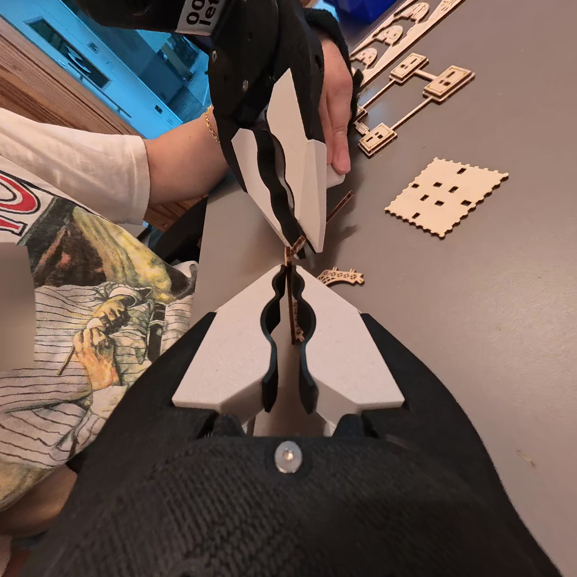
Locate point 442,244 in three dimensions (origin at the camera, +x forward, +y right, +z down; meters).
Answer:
(0.139, 0.088, -0.025)

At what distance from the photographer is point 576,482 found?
0.080 metres

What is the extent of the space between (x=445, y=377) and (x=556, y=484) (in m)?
0.043

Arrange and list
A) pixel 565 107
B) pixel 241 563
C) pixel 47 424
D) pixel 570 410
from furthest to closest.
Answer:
1. pixel 47 424
2. pixel 565 107
3. pixel 570 410
4. pixel 241 563

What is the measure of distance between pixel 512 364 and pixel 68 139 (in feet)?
1.520

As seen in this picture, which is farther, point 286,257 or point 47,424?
point 47,424

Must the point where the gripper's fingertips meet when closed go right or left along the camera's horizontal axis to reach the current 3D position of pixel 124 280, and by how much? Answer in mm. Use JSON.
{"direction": "left", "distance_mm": 200}

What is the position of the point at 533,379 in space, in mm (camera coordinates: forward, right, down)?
(95, 97, 36)

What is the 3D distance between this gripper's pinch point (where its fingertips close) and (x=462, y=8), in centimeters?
28.7

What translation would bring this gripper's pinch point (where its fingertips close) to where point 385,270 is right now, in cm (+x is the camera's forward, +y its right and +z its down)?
(0.0, 6.1, 0.3)

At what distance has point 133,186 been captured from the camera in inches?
13.44

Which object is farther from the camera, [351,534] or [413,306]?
[413,306]

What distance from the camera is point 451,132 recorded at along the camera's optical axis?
167mm

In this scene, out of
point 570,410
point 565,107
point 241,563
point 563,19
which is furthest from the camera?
point 563,19

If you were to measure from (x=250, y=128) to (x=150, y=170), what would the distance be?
0.255 metres

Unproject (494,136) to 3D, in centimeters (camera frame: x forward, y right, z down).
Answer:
(14.8, 12.5, -9.3)

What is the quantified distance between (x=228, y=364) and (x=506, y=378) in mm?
112

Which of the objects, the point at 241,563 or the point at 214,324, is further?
the point at 214,324

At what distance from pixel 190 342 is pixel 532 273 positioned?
148 millimetres

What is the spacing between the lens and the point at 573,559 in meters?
0.074

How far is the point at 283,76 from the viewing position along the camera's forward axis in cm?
13.8

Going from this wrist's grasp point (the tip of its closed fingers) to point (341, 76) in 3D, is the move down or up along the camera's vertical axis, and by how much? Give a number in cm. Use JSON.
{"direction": "up", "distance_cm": 12.2}

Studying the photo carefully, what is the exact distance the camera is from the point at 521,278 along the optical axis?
4.37 inches

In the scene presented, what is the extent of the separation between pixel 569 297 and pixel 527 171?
72 millimetres

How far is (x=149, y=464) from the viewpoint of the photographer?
5.1 centimetres

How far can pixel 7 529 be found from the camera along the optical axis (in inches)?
8.11

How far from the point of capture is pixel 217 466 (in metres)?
0.048
